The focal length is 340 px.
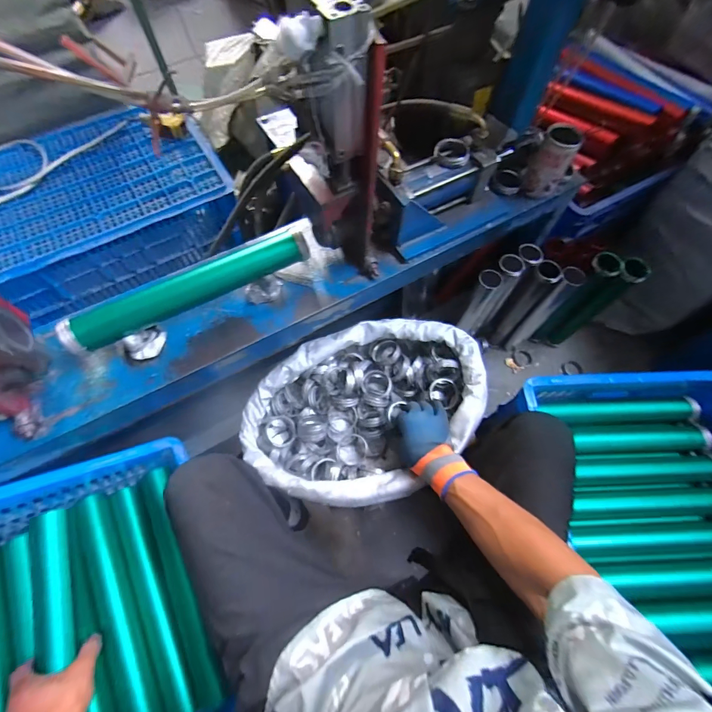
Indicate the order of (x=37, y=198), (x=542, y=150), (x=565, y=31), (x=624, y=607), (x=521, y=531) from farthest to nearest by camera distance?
(x=37, y=198) → (x=542, y=150) → (x=565, y=31) → (x=521, y=531) → (x=624, y=607)

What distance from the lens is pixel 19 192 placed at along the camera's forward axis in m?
0.81

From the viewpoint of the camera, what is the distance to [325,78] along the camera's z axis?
1.109 feet

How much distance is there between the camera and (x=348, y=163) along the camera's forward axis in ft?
1.44

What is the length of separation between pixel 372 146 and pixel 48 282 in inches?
32.07

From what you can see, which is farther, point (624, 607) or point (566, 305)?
point (566, 305)

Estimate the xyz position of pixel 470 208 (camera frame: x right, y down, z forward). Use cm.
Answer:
(22.1, -28.4, 65.2)

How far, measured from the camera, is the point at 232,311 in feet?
1.84

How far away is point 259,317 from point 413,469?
0.35 meters

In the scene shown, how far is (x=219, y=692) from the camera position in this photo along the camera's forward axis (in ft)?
1.64

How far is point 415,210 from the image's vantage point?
56.3 centimetres

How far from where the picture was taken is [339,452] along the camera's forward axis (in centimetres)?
64.6

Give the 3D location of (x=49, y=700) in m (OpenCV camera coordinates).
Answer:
(-0.365, 0.409, 0.403)

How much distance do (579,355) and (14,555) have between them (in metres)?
1.35

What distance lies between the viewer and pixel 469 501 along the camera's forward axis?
1.459 ft

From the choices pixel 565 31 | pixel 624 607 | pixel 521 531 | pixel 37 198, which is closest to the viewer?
pixel 624 607

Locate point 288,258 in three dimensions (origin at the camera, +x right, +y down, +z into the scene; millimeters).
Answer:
(-108, -156, 541)

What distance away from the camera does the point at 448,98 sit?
65.4 centimetres

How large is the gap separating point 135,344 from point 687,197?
120.2cm

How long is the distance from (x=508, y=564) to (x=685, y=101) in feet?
3.58

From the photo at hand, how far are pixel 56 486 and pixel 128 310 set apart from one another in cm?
31.6

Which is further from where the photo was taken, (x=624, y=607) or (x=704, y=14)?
(x=704, y=14)

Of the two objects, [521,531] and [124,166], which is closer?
[521,531]
